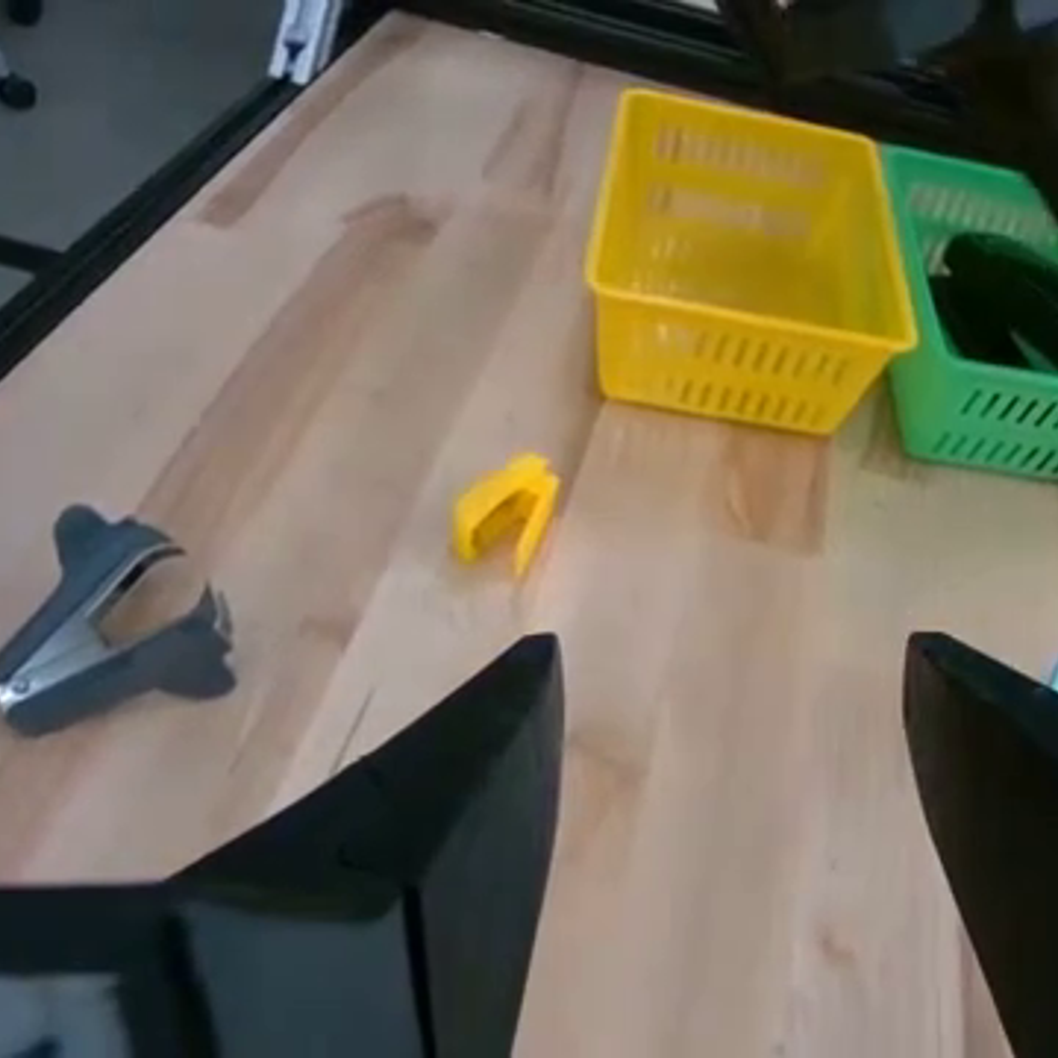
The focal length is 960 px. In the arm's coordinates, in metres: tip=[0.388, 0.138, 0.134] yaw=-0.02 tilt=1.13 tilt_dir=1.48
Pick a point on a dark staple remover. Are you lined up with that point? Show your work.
Dark staple remover: pixel (107, 618)
Going straight down, the gripper lands at: (623, 1048)
Offset right in the picture ≈ -0.142 m
Offset up in the picture ≈ 0.095 m
Picture right, in the arm's axes = (cos(yaw), sin(yaw)) = (cos(-0.02), sin(-0.02)) = (1.000, -0.020)
Picture up, in the arm's axes = (-sin(yaw), cos(yaw)) = (0.020, 1.000)
Move = offset right × picture right + offset up × picture up = -0.142 × (1.000, -0.020) + 0.095 × (0.020, 1.000) = (-0.140, 0.098) m
Goal = tip + move = (0.388, 0.138) + (-0.140, 0.098) = (0.248, 0.236) m
Distance to move = √((-0.140)² + 0.098²) = 0.171 m
Lined up (within 0.02 m)? 0.171 ≥ 0.02, so no
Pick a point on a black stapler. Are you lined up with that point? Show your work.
Black stapler: pixel (1053, 310)
Going straight down, the gripper lands at: (623, 1048)
Offset right in the picture ≈ 0.157 m
Offset up in the picture ≈ 0.258 m
Picture right, in the arm's axes = (cos(yaw), sin(yaw)) = (cos(-0.02), sin(-0.02)) = (1.000, -0.020)
Picture up, in the arm's axes = (-sin(yaw), cos(yaw)) = (0.020, 1.000)
Move = offset right × picture right + offset up × picture up = 0.157 × (1.000, -0.020) + 0.258 × (0.020, 1.000) = (0.162, 0.255) m
Goal = tip + move = (0.388, 0.138) + (0.162, 0.255) = (0.550, 0.393) m
Distance to move = √(0.162² + 0.255²) = 0.302 m
Lined up (within 0.02 m)? 0.302 ≥ 0.02, so no
